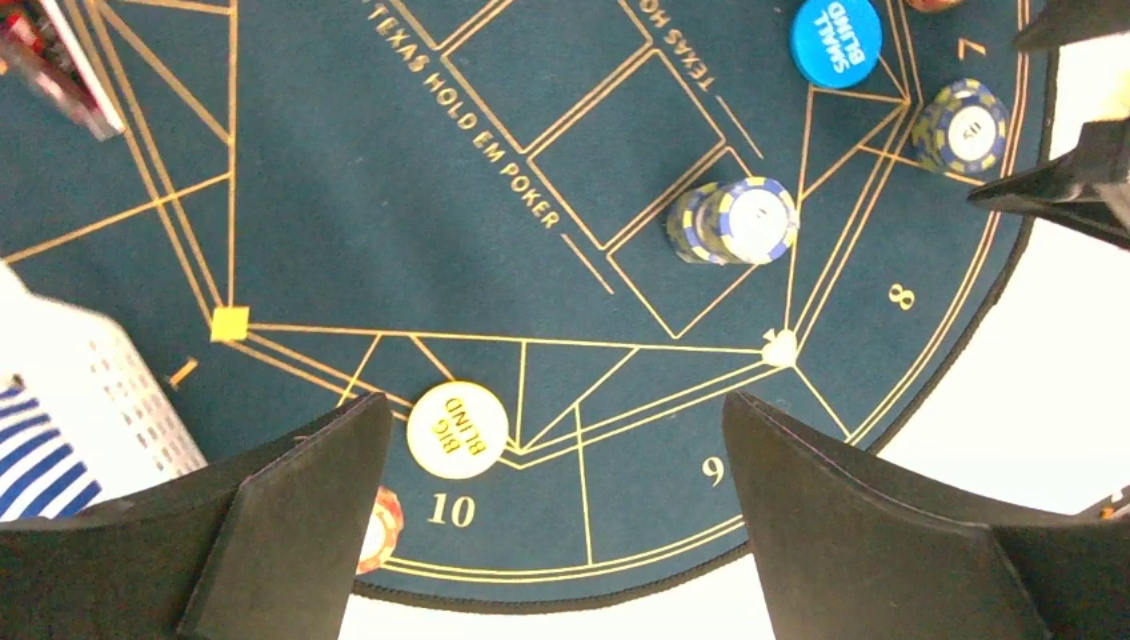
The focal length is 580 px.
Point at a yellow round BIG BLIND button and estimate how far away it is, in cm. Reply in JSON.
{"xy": [457, 419], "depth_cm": 29.2}
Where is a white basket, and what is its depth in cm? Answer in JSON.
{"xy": [68, 352], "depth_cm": 18.1}
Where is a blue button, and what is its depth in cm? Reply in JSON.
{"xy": [849, 50], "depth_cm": 30.2}
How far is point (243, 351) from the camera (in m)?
0.277
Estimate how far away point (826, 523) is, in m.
0.092
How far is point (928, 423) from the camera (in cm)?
35.0
